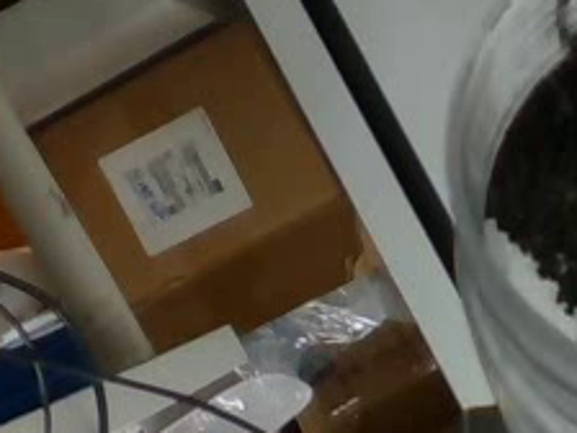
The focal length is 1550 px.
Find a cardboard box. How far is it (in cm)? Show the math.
Location: (207, 197)
Edge pixels: (139, 72), (272, 316)
Size in the image = √((272 - 139)² + (316 - 72)²) = 278 px
True size ≈ 23.8 cm
Distance from the camera = focal length · true size / size in the image = 1550 · 23.8 / 278 = 132.7 cm
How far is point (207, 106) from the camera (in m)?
1.33
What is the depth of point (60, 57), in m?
1.19
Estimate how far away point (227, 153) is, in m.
1.34
